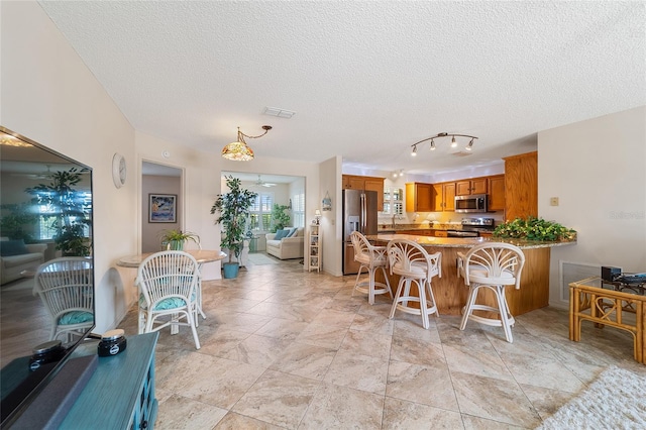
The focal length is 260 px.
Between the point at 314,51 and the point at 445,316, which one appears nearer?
the point at 314,51

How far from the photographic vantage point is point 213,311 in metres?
3.46

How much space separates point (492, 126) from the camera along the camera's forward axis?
3.61 meters

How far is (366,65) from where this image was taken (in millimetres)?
2139

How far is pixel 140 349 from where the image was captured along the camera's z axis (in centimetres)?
148

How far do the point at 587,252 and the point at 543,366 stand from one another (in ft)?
6.77

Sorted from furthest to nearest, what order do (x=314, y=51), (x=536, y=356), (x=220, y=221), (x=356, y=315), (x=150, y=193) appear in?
1. (x=150, y=193)
2. (x=220, y=221)
3. (x=356, y=315)
4. (x=536, y=356)
5. (x=314, y=51)

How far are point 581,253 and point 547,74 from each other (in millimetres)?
2464

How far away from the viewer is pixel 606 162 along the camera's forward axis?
10.5 ft

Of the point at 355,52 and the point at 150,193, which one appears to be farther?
the point at 150,193

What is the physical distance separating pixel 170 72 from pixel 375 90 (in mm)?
1866

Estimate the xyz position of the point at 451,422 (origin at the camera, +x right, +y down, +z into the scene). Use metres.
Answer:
(0.78, 1.26, 1.60)

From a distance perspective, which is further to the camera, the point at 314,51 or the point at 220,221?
the point at 220,221

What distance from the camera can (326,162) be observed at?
19.1ft

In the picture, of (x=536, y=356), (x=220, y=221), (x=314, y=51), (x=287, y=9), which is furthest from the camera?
(x=220, y=221)

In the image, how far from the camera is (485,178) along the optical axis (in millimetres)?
6203

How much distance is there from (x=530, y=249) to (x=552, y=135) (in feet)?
5.47

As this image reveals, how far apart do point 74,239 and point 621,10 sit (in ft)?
11.0

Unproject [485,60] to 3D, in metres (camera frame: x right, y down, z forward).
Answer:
(1.28, -1.22, 2.07)

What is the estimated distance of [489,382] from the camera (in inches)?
78.0

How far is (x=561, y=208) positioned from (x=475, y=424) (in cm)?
335

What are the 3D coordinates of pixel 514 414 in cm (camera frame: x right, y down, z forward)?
(121, 126, 166)

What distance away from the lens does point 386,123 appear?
11.6 feet
